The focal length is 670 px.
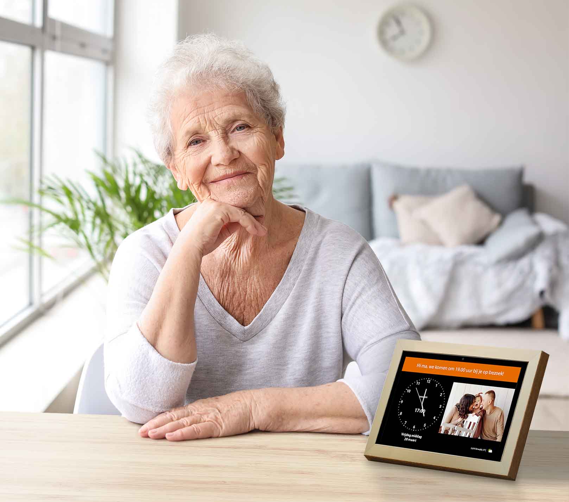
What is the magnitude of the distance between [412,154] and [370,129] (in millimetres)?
380

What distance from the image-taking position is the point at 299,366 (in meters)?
1.31

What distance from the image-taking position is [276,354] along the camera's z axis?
4.24 ft

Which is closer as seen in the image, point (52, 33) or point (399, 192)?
point (52, 33)

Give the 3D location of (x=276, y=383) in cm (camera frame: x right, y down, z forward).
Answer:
(-2, 26, 131)

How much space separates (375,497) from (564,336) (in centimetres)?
324

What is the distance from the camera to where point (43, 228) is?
2643mm

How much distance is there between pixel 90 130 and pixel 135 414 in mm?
3138

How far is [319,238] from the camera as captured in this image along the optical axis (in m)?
1.37

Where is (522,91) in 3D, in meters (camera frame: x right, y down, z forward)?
(1.79, -1.21, 5.06)

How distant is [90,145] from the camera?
153 inches

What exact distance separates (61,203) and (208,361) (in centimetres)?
129

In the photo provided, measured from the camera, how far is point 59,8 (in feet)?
10.4

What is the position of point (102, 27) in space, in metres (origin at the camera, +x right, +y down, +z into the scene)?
(-1.10, -1.35, 4.05)

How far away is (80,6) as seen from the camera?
11.8 feet

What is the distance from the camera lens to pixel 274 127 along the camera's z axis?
4.42 ft

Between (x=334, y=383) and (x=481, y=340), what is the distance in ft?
8.99

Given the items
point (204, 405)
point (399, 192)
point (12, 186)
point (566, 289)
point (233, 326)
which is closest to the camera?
point (204, 405)

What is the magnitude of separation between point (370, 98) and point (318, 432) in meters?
4.36

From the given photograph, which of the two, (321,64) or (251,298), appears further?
(321,64)

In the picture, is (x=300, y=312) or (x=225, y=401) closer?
(x=225, y=401)

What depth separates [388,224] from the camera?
15.3 ft

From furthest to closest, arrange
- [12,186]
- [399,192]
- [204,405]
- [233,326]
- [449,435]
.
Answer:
[399,192] → [12,186] → [233,326] → [204,405] → [449,435]
